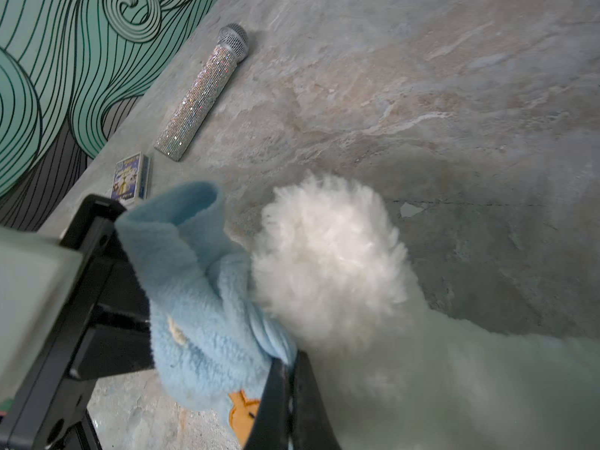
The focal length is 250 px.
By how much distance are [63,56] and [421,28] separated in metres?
0.590

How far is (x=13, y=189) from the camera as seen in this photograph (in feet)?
1.505

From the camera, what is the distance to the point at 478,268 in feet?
0.731

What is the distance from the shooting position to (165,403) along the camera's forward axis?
0.275m

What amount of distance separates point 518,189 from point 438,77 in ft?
0.481

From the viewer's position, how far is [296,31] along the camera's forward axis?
40.8 cm

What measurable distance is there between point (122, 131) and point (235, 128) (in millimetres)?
282

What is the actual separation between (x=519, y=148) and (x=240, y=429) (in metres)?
0.304

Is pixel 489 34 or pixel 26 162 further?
pixel 26 162

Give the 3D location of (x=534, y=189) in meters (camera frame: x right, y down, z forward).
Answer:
(0.203, -0.029, 0.228)

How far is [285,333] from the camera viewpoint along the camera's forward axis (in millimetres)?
92

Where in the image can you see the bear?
(332, 257)

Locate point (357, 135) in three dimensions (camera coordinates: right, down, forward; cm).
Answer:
(6.8, -10.0, 30.5)

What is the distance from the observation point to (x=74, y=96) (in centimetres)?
46.5

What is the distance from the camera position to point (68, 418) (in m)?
0.107

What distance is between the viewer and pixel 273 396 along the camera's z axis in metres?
0.071

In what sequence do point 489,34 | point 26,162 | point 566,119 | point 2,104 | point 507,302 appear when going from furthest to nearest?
point 26,162 > point 2,104 > point 489,34 > point 566,119 > point 507,302
